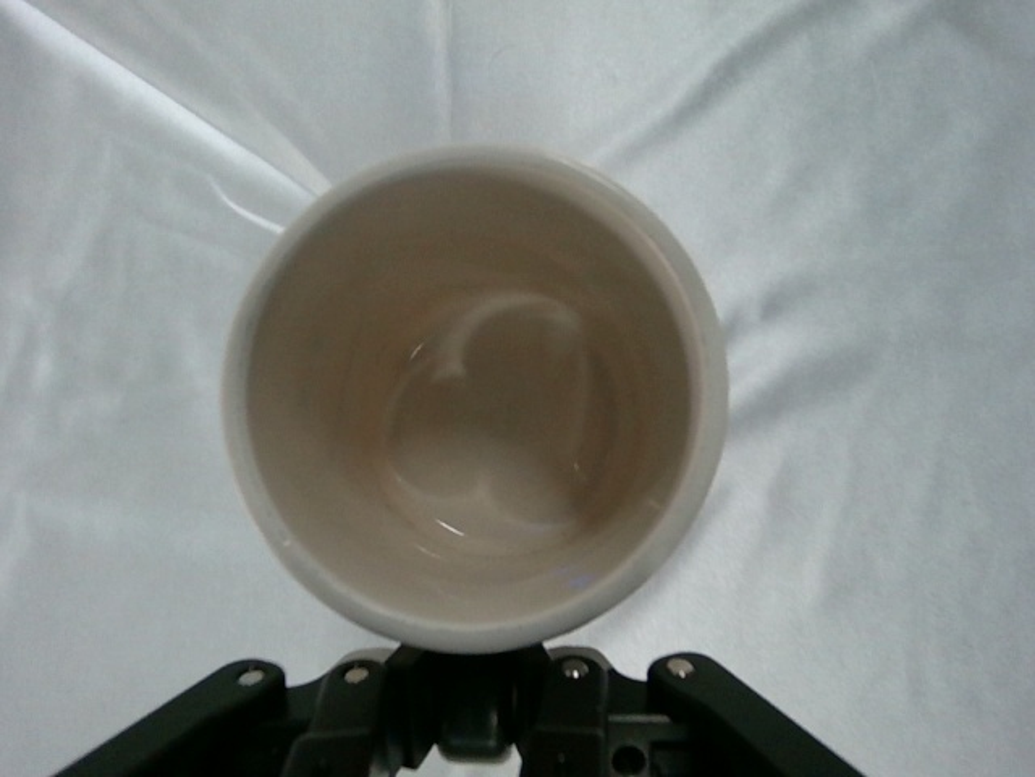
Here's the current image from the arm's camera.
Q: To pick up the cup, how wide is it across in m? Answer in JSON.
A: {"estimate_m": 0.101}
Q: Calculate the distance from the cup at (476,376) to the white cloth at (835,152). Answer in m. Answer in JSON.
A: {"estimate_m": 0.222}
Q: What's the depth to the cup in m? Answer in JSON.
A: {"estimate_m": 0.200}
